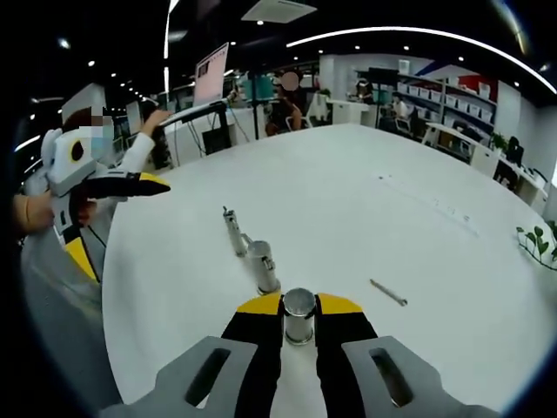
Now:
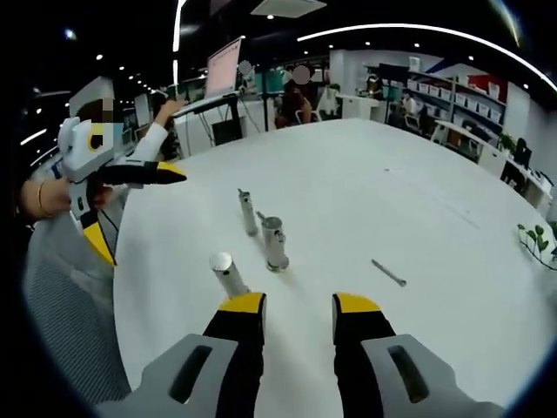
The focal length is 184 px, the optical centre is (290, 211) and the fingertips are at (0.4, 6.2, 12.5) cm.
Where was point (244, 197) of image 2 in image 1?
[228, 216]
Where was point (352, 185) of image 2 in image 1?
[346, 195]
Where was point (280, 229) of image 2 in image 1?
[268, 255]
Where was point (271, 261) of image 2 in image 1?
[262, 287]
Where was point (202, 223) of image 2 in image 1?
[188, 239]
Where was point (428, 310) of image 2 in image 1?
[430, 327]
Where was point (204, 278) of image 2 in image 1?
[193, 298]
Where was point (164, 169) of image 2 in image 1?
[146, 180]
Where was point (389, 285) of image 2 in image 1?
[389, 305]
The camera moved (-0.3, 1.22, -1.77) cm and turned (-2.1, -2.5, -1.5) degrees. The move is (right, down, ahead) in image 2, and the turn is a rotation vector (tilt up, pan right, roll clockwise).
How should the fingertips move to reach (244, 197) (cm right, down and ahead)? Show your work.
Match in image 1: (228, 216)
Lens distortion: small
With the camera's turn undone = (228, 216) rotated by (2.1, 2.5, 1.5) degrees = (237, 208)
Disparity in y = 208 - 197 = 11 px
Pixels from centre = 208 - 211 = -3 px
Depth = (focal length × move down - pixels from centre × move ahead) / disparity = (184 × 1.22 - (-3) × (-1.77)) / 11 = (224.48 - 5.31) / 11 = 219.17 / 11 = 19.9 cm
Right of the camera ≈ -5.1 cm
Down from the camera ≈ -1.6 cm
Offset = (right, down, depth) - fingertips = (-5.1, -1.6, 19.9) - (0.4, 6.2, 12.5) = (-5.5, -7.8, 7.4) cm
Between the fingers? no
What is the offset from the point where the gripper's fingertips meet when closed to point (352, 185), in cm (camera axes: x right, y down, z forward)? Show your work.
Match in image 1: (346, 195)
Lens distortion: small
With the camera's turn undone = (346, 195) rotated by (2.1, 2.5, 1.5) degrees = (356, 190)
Disparity in y = 190 - 185 = 5 px, too small to triangulate
Estimated depth ≈ 33.4 cm
Right of the camera ≈ 11.9 cm
Down from the camera ≈ -5.1 cm
Offset = (right, down, depth) - fingertips = (11.9, -5.1, 33.4) - (0.4, 6.2, 12.5) = (11.5, -11.3, 20.9) cm
Between the fingers? no
